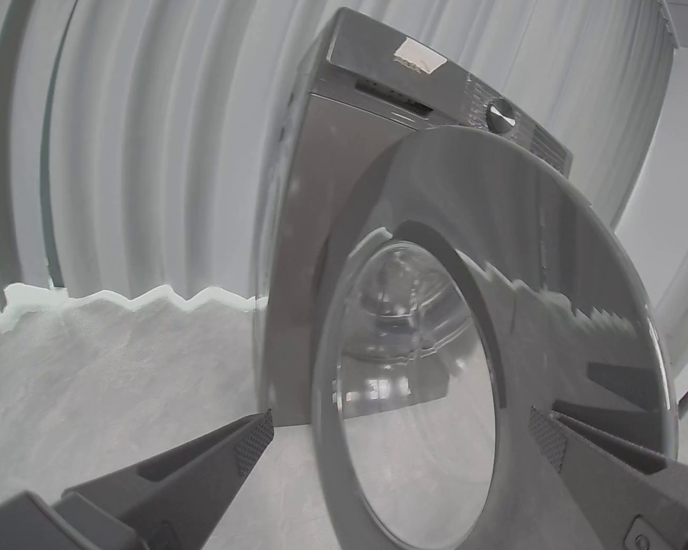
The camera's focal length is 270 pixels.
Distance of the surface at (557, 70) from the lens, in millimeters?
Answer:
839mm.
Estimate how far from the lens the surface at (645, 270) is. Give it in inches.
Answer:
56.5in.
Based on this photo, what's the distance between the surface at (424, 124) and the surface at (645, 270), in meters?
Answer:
2.663m.
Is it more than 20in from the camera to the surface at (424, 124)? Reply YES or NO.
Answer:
NO.
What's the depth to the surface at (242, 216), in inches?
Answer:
35.0in.
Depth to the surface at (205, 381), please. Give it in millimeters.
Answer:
713mm.
